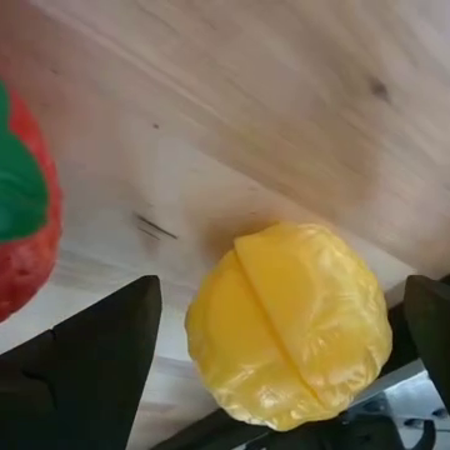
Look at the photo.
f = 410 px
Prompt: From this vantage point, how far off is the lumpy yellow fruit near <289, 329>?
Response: ~8.0 cm

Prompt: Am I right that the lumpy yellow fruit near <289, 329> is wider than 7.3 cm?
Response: no

